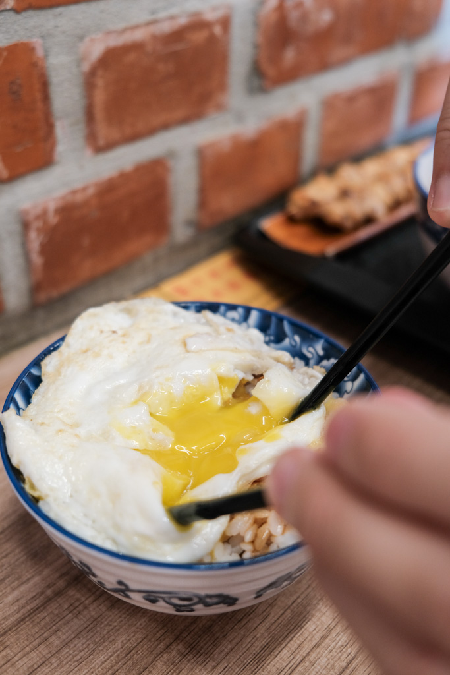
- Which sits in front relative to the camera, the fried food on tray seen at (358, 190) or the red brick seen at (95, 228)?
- The red brick
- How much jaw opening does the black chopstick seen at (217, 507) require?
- 0.6 centimetres
